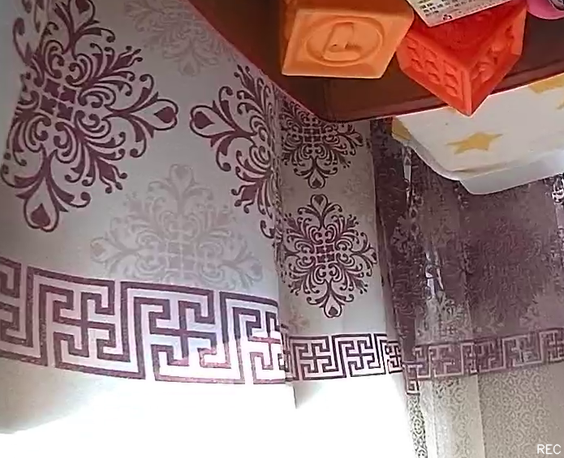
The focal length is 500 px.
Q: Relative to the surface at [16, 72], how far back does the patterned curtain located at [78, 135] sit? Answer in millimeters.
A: 139 mm
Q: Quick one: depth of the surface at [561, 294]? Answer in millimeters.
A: 600 mm
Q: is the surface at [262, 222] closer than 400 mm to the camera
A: yes
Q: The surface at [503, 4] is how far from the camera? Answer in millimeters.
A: 205 mm
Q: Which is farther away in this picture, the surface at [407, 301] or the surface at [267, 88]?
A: the surface at [407, 301]
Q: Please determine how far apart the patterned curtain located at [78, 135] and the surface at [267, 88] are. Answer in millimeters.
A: 130 mm
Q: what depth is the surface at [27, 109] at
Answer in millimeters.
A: 248 mm
